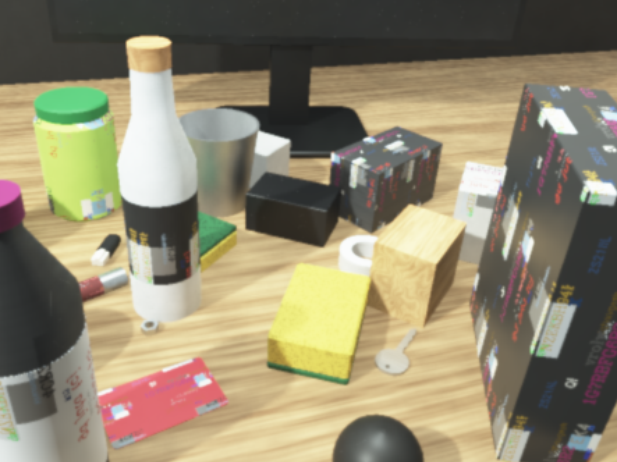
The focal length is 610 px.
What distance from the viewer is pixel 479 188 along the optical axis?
1.938ft

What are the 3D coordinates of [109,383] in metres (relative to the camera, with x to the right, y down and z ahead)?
(-0.150, 0.115, 0.460)

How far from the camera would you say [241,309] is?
541mm

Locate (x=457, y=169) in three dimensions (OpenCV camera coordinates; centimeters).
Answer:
(19.4, -8.1, 80.5)

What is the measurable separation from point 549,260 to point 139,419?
0.29 metres

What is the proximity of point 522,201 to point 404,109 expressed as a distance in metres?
0.58

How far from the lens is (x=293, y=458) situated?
0.42 meters

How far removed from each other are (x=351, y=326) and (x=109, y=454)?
0.644 ft

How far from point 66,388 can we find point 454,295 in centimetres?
36.9

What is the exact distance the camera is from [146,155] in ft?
1.45

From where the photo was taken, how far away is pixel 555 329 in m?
0.36

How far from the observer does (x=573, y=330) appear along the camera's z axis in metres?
0.36

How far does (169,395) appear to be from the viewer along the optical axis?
45.3cm

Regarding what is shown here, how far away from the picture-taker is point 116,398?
44.7 cm

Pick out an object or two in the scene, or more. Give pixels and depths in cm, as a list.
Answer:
- cup (222, 157): 61.8 cm
- card (159, 402): 44.7 cm
- plug (106, 249): 58.4 cm
